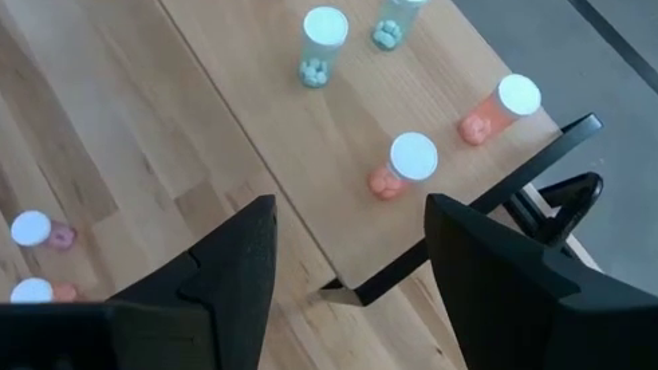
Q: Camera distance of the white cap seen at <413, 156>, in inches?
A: It's about 9.2 inches away.
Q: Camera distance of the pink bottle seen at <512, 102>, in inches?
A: It's about 9.9 inches away.
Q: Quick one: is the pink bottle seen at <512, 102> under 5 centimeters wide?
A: yep
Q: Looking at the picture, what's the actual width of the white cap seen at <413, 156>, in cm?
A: That'd be about 2.6 centimeters.
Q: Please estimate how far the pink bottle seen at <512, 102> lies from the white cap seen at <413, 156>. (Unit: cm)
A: That's roughly 7.2 centimeters.
